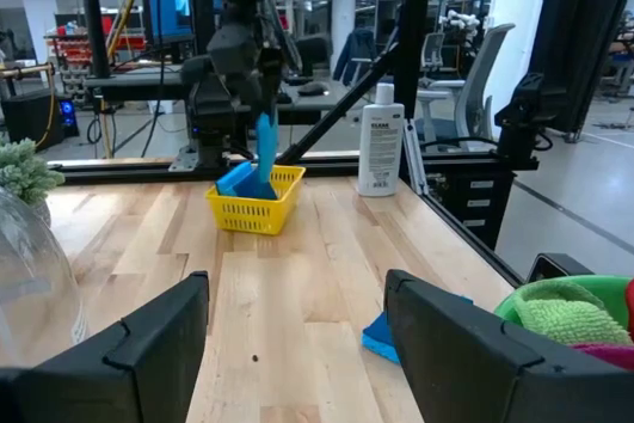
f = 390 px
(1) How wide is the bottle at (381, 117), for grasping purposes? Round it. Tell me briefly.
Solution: 0.07 meters or so.
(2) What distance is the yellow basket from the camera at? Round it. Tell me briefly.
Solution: Approximately 0.54 meters.
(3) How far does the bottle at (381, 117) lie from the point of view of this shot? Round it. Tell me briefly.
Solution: About 0.62 meters.
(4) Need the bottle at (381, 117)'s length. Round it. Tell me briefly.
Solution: Estimated 0.18 meters.
